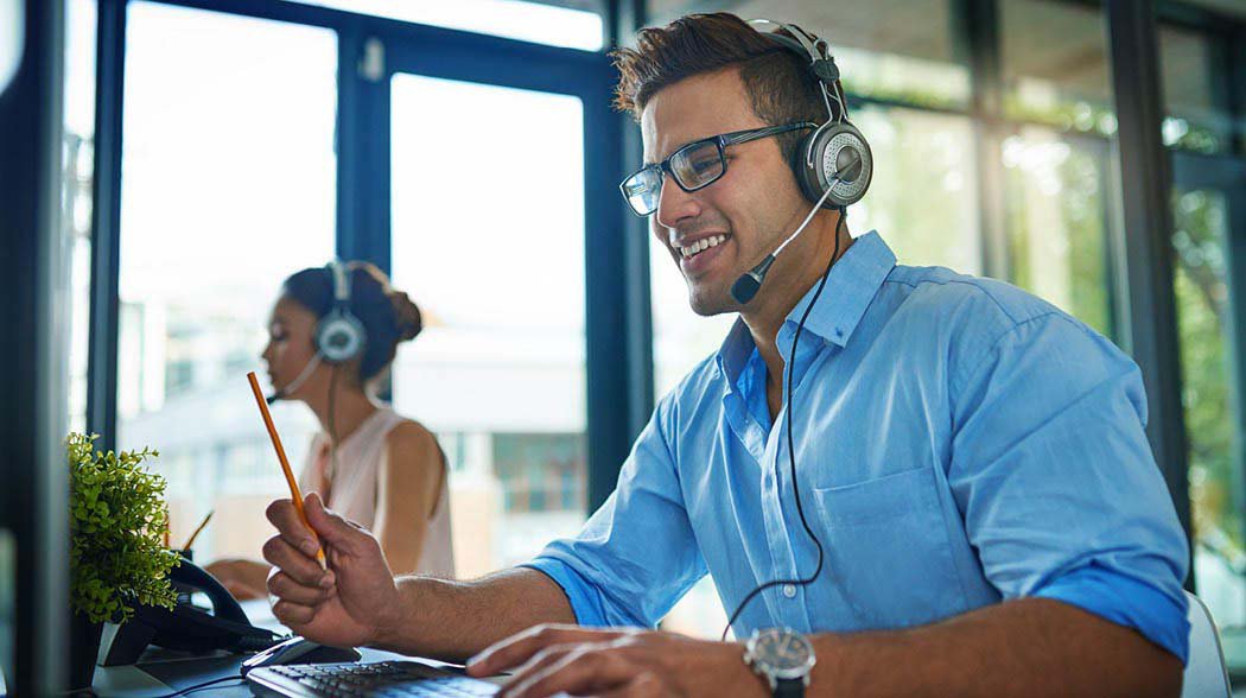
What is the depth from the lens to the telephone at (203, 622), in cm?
133.3
